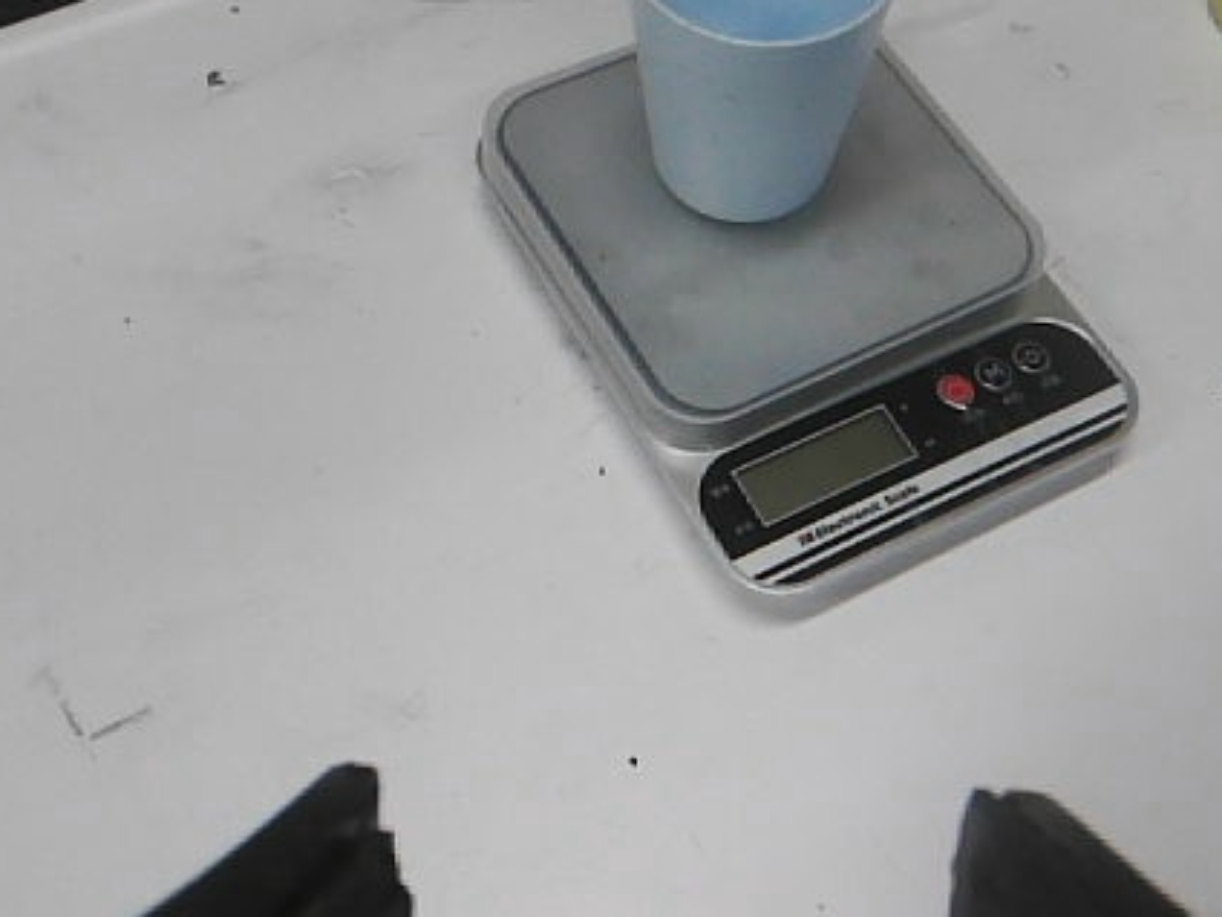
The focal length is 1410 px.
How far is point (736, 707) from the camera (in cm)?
40.7
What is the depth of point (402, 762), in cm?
39.4
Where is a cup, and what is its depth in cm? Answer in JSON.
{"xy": [721, 105], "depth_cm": 38.9}
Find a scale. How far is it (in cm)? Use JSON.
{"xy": [857, 379], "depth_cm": 43.1}
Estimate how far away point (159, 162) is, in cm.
49.5
